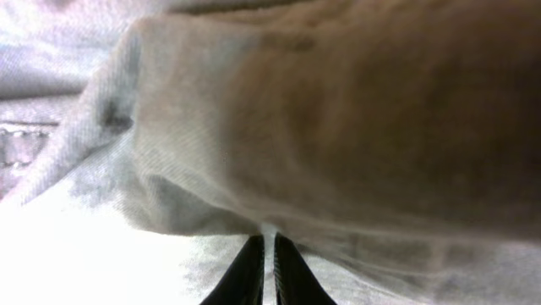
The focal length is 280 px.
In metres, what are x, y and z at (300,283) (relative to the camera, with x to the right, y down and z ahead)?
(0.007, 0.030, 0.062)

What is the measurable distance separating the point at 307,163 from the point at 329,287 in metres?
0.055

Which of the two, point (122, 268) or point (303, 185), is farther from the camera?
point (122, 268)

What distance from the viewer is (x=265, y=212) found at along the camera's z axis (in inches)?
3.46

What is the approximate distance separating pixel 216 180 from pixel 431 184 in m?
0.061

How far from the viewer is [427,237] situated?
85 mm

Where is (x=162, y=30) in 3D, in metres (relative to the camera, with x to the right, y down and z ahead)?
(-0.027, -0.031, 0.070)

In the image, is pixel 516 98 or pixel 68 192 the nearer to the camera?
pixel 516 98

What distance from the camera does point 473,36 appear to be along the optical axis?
0.062 meters

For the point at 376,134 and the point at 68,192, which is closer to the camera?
the point at 376,134

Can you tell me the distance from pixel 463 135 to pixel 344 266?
0.185 ft

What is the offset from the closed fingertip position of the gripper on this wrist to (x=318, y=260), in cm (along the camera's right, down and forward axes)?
(1.8, 0.4, 0.2)

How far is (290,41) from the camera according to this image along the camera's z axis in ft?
0.222

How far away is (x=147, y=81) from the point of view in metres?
0.076

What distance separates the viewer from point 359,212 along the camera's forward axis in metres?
0.082

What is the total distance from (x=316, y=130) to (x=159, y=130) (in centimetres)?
4.5

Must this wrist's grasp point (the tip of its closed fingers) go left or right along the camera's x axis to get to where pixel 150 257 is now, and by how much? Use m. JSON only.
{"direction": "left", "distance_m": 0.045}

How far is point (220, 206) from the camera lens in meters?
0.091

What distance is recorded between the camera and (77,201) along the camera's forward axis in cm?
9.7

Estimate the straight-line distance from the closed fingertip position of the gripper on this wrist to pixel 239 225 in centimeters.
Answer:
1.3

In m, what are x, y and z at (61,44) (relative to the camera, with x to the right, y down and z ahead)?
(-0.055, -0.028, 0.072)

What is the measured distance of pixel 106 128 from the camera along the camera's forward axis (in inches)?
3.25

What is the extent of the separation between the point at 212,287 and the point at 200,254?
18mm

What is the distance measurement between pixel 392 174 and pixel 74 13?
0.301 ft
